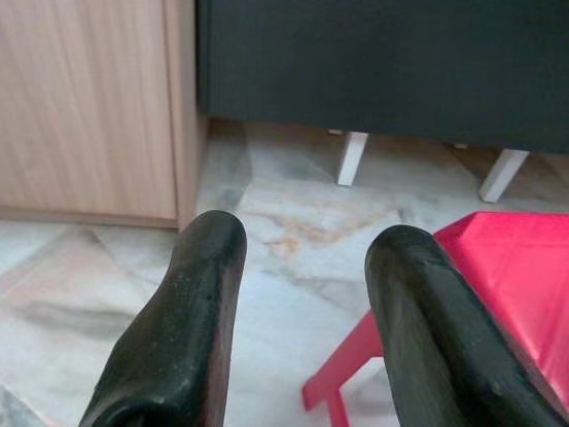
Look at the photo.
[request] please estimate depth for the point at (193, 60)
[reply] Its depth is about 73.9 cm.
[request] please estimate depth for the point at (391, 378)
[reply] Its depth is about 9.2 cm.
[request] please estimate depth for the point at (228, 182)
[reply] Its depth is about 105.8 cm.
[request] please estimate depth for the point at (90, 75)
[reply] Its depth is about 60.1 cm.
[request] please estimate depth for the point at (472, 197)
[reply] Its depth is about 116.0 cm.
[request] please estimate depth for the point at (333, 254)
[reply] Its depth is about 93.2 cm.
